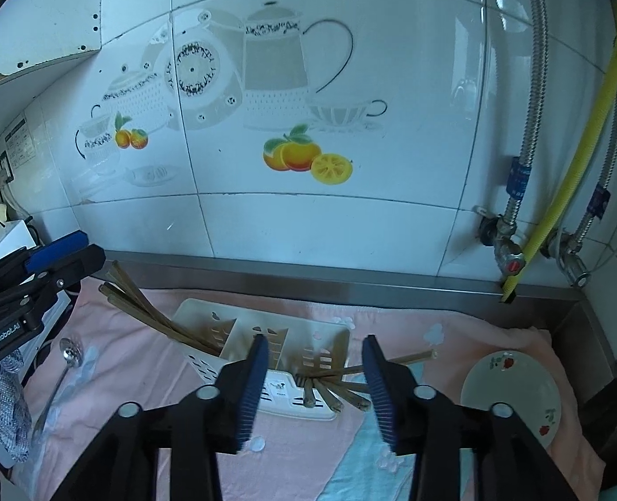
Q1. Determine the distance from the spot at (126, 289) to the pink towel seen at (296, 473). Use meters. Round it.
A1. About 0.28 meters.

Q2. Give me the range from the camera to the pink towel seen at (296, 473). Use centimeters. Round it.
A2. It's about 25 centimeters away.

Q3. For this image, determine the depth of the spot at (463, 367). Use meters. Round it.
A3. It's about 0.34 meters away.

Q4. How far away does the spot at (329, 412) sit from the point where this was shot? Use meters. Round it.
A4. It's about 0.29 meters away.

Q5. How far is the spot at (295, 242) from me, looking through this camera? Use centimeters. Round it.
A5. It's about 36 centimeters away.

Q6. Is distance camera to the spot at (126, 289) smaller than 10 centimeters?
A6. No.

